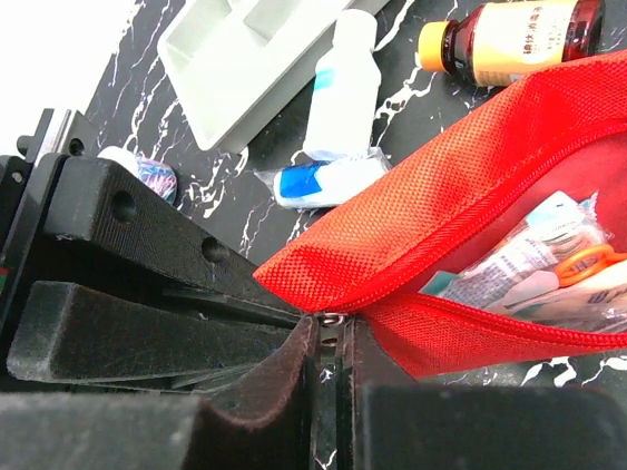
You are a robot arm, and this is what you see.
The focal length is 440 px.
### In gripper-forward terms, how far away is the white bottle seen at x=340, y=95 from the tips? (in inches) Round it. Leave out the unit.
8

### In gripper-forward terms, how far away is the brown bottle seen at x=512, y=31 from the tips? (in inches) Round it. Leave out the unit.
6

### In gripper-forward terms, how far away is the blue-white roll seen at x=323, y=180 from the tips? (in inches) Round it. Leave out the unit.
6

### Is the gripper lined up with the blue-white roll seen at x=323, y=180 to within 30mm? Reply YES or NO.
NO.

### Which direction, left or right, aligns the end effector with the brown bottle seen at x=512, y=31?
right

